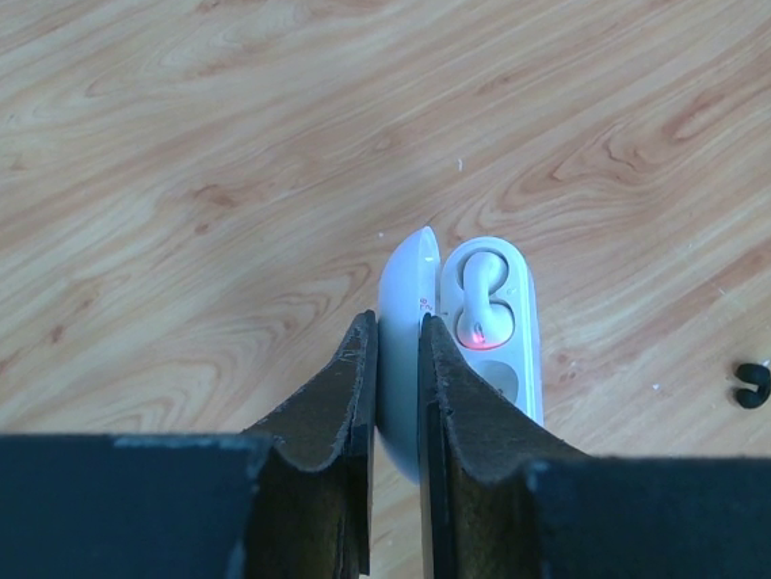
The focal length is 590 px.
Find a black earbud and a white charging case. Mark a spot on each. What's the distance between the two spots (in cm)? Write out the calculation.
Black earbud: at (752, 372), depth: about 34.2 cm
White charging case: at (422, 290), depth: about 14.4 cm
Offset in the image plane: about 20.8 cm
Depth offset = 34.2 - 14.4 = 19.8 cm
Straight-line distance = sqrt(offset in the image plane^2 + depth offset^2) = sqrt(20.8^2 + 19.8^2) = 28.7 cm
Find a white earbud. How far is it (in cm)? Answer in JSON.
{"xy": [485, 324], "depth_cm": 14.8}
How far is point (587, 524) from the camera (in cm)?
3.3
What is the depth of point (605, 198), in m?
0.36
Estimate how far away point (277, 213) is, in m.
0.34
